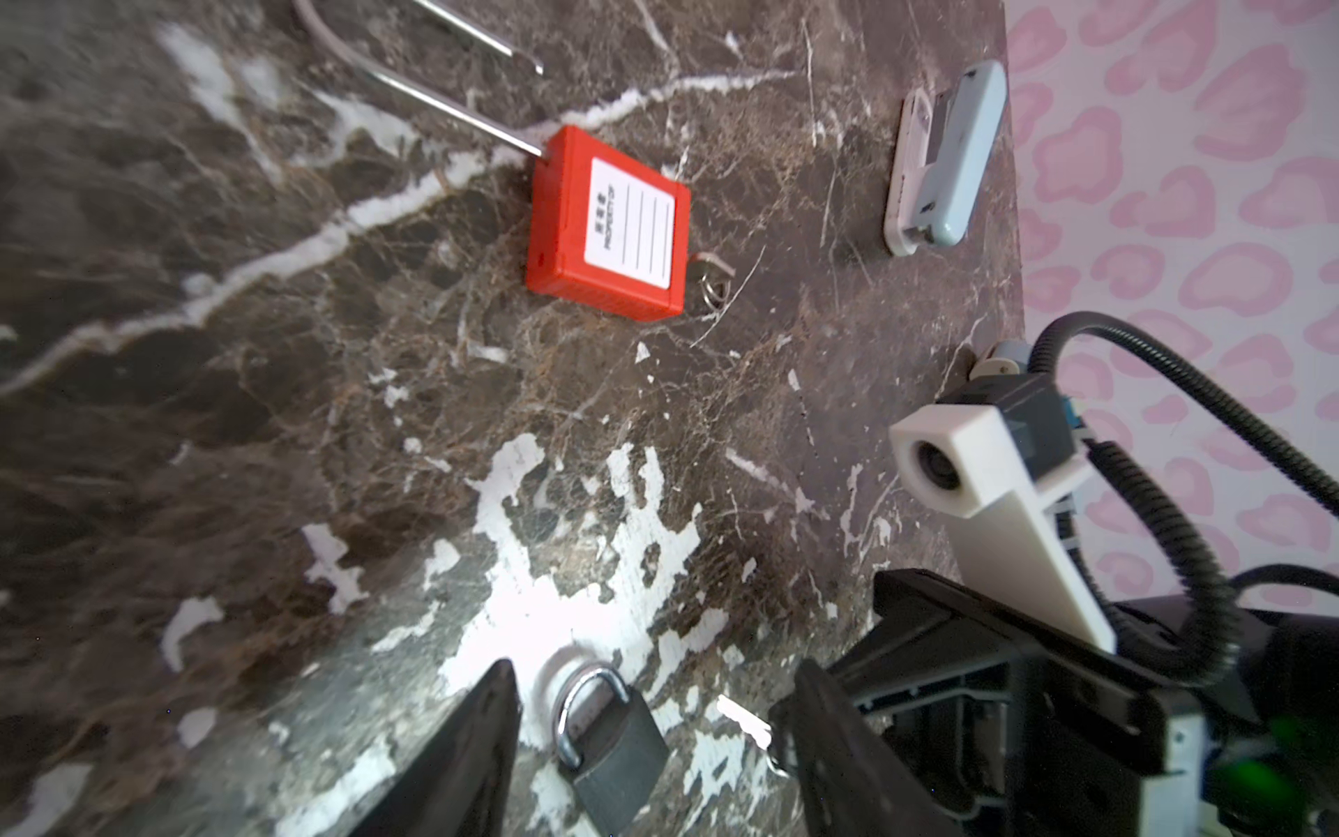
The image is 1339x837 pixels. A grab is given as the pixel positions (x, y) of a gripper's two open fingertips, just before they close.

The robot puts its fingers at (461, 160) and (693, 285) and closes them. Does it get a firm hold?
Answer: Yes

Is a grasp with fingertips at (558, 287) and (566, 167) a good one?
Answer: No

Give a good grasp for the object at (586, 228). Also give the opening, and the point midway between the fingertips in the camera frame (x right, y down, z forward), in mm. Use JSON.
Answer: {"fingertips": [[469, 199], [688, 275]], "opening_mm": 80, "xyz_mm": [-16, -51, 147]}

